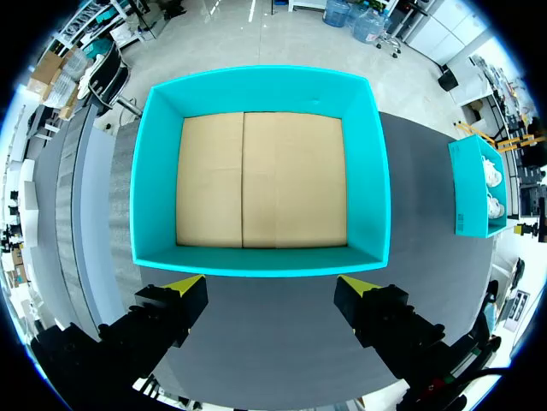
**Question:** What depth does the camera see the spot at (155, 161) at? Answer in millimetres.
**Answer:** 260 mm.

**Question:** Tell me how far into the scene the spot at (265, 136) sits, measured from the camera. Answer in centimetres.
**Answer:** 34.4 cm.

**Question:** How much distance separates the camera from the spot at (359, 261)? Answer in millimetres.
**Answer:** 225 mm.

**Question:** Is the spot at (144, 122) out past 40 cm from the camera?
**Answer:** No.

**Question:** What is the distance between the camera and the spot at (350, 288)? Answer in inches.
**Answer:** 3.2 in.

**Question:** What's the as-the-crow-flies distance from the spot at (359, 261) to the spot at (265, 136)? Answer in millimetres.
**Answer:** 284 mm.

